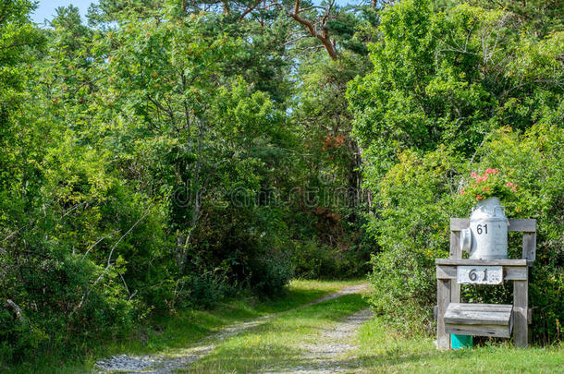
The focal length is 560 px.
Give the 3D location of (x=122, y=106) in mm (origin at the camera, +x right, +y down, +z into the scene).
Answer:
(-4552, -2296, 16000)

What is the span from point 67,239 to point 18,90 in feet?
10.8

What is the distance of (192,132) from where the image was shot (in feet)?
56.2

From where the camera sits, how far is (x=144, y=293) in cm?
1301

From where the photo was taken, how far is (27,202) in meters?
9.01

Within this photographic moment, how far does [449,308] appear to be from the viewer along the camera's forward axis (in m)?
9.14

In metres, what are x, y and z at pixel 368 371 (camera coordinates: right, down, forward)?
(1.25, 2.68, 8.13)

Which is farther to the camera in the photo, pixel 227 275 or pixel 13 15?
pixel 227 275

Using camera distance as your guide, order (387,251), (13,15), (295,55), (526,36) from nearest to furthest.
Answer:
(13,15)
(387,251)
(526,36)
(295,55)

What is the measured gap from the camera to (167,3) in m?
15.9

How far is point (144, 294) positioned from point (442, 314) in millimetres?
7038

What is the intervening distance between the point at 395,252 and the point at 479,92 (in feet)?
27.1

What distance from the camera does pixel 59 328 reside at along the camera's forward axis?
948cm

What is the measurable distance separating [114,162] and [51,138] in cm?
472

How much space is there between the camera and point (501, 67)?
60.5 ft

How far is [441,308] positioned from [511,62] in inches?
451

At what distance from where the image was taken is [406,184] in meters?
12.4

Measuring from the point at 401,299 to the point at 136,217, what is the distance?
608 centimetres

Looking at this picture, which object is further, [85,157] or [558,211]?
[85,157]

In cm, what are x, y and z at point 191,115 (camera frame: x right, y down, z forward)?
(-271, -214, 1688)

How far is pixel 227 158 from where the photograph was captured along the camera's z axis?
1839 cm

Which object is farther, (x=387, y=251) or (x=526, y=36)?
(x=526, y=36)

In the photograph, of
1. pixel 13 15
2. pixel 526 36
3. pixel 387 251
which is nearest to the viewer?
pixel 13 15
